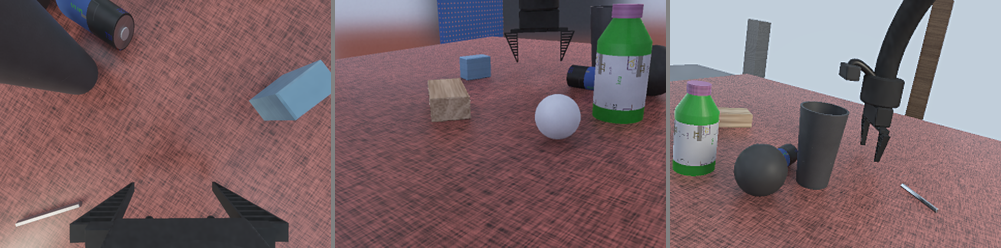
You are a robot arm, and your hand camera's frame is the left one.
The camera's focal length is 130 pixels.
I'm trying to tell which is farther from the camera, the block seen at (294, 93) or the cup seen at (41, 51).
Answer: block
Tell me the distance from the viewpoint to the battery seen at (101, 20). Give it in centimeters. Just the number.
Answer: 10.8
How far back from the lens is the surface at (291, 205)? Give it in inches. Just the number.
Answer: 5.5
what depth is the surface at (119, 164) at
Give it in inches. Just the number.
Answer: 5.6
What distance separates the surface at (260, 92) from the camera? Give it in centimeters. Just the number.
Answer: 13.4
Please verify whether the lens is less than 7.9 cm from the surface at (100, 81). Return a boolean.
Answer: False
